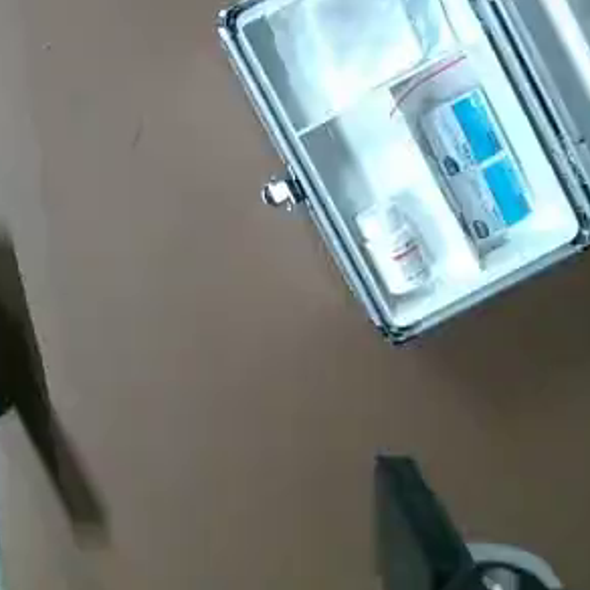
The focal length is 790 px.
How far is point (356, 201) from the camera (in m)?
0.539
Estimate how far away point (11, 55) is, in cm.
62.2
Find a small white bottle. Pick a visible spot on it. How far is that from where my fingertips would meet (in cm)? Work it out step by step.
Where the fingertips would meet: at (155, 465), depth: about 15.6 cm
Small white bottle: at (390, 237), depth: about 52.6 cm
Forward = object depth - fingertip depth = 52.6 - 15.6 = 37.0 cm
Right of the fingertips: about 13.8 cm
Down from the fingertips: about -2.4 cm
Straight-line distance = sqrt(forward^2 + right^2 + down^2) = sqrt(37.0^2 + 13.8^2 + (-2.4)^2) = 39.6 cm
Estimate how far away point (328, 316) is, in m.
0.634
